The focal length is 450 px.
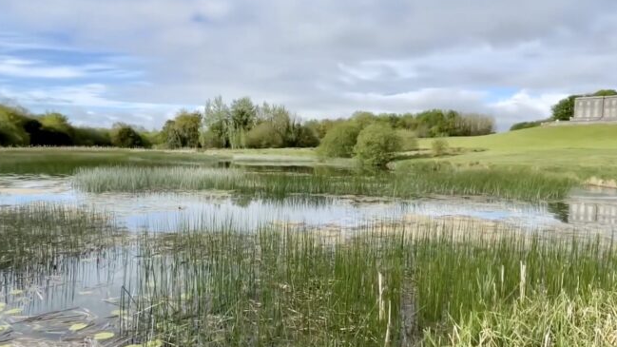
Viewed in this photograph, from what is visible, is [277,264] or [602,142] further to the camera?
[602,142]

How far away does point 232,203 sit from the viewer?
1240cm

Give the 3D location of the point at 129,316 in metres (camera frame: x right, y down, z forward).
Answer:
(-1.78, 1.42, 4.45)

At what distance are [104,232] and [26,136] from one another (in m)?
65.7

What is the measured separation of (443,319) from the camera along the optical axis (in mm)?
4245

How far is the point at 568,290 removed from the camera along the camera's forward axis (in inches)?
181

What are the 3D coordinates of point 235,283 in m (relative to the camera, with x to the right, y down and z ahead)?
(-0.81, 1.22, 4.96)

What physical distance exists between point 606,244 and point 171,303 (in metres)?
6.34

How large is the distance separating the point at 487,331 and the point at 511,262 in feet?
7.89

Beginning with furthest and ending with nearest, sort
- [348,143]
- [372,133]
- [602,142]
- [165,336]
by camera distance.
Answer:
[602,142], [348,143], [372,133], [165,336]

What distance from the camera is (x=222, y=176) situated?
18.5 metres

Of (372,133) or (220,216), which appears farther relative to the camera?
(372,133)

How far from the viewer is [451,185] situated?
1682 cm

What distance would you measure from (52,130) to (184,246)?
7514 cm

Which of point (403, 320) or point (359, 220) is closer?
point (403, 320)

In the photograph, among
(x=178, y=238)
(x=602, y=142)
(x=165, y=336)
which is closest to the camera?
(x=165, y=336)

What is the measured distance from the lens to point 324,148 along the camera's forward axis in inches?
1497

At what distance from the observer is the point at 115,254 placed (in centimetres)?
684

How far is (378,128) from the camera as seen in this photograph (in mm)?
30976

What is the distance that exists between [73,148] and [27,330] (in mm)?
59641

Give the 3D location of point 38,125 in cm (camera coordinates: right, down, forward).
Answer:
(-4141, -740, 6842)

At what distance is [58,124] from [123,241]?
258 ft

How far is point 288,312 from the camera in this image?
4422 millimetres
